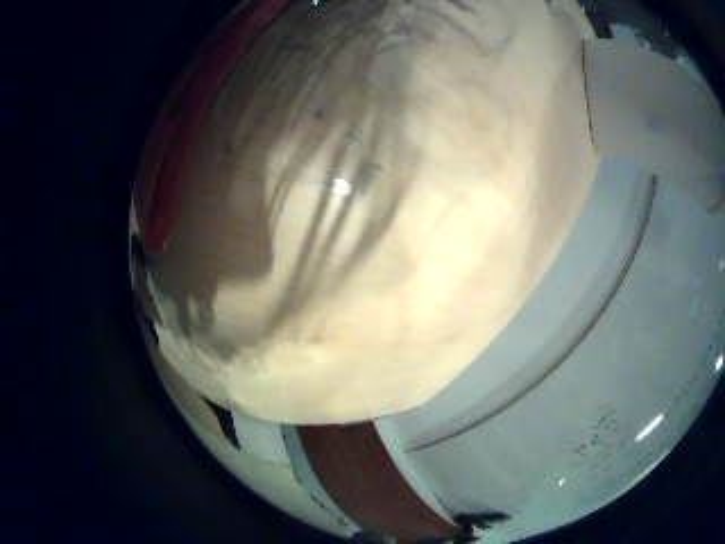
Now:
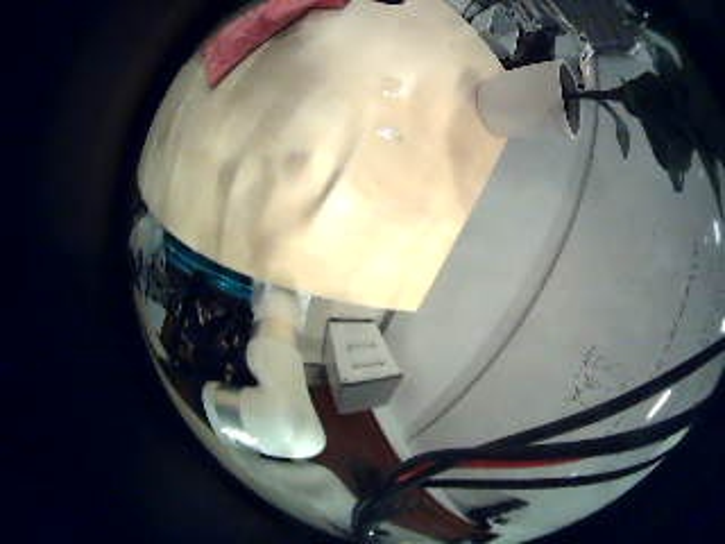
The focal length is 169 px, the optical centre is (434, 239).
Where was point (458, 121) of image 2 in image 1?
[563, 110]
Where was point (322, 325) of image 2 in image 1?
hidden
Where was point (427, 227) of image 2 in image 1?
[453, 351]
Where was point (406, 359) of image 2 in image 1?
hidden
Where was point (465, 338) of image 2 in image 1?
[478, 379]
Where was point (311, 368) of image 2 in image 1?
hidden
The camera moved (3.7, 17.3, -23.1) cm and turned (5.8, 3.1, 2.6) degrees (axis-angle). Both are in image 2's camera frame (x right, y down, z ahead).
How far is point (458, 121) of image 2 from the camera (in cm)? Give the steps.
Same point in image 1: (563, 110)
Lens distortion: too large to triangulate
Depth by eye: about 33.7 cm
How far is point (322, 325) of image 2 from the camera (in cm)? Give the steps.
Same point in image 1: hidden, so can't triangulate
Depth by eye: about 102.4 cm
